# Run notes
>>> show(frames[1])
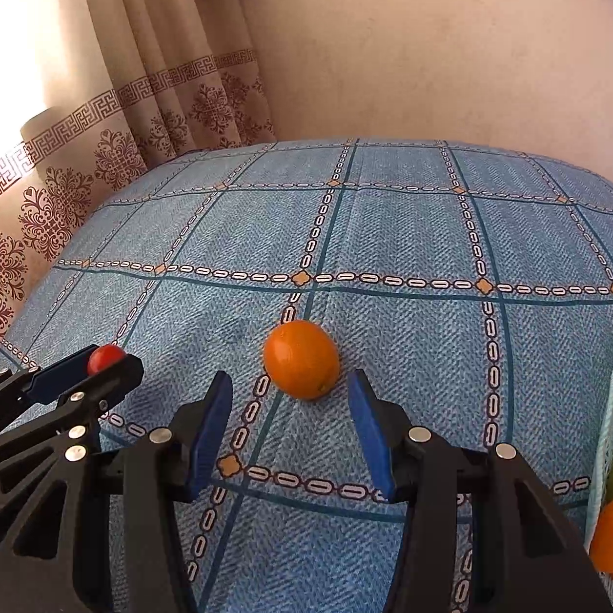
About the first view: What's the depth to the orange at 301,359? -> 5 in
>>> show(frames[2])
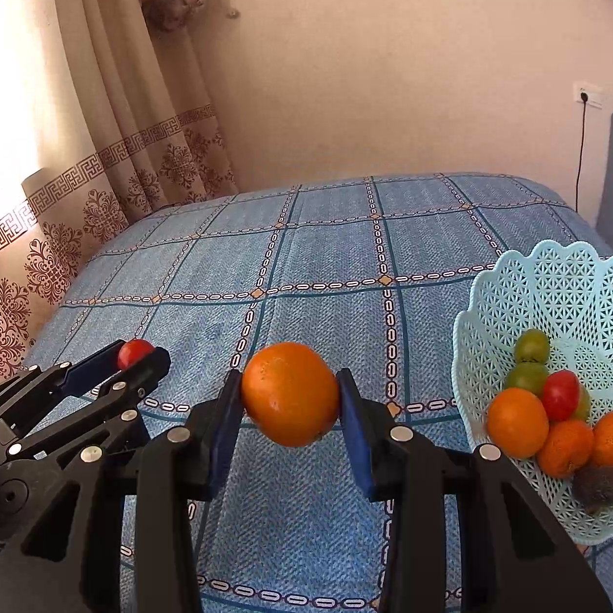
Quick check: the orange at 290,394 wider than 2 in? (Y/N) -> N
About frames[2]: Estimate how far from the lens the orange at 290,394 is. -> 4 in
